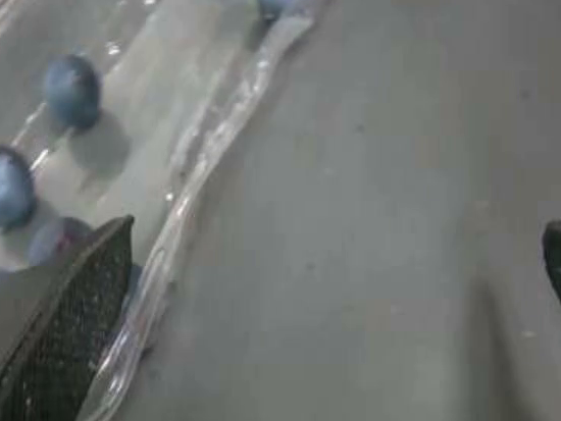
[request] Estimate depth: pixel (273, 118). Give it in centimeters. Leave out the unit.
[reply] 18.4
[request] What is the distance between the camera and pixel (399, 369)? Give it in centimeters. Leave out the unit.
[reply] 13.3
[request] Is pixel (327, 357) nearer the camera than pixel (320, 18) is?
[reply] yes
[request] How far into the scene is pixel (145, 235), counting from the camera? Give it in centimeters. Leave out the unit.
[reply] 16.2
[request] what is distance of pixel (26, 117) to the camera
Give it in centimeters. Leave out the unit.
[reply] 19.5
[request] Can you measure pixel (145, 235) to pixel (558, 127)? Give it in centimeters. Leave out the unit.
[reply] 14.4
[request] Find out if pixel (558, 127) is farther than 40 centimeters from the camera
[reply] no
